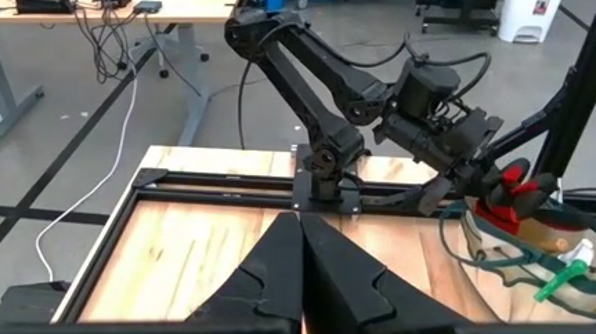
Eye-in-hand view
[request] Roughly how far is pixel column 141, row 217 from pixel column 278, row 171 in the actual scene, in meters? A rough figure will do.
[reply] 0.3
[request] Roughly how far is pixel column 83, row 126 from pixel column 443, row 51 in the actual scene, in meters? A rough figure will do.
[reply] 2.7
[request] Roughly how far is pixel column 343, row 43 from pixel column 578, row 106 in the actual scene, in meters? A rough figure will do.
[reply] 3.1
[request] How far into the scene is pixel column 83, row 126, counting from the camera, in meters? A rough figure will do.
[reply] 2.7
[request] Seen from the camera, which is farther off, pixel column 443, row 51 or pixel column 278, row 171?
[reply] pixel column 443, row 51
[request] In terms of distance to the camera, which is greater: pixel column 578, row 106 or pixel column 138, row 61?
[reply] pixel column 138, row 61
[request] What's the distance from my viewpoint to pixel column 141, row 217, in meters? A rough figure will do.
[reply] 0.8
[request] Can you tell how far pixel column 343, row 43 is from the camera, in meters? A rough figure will do.
[reply] 3.7
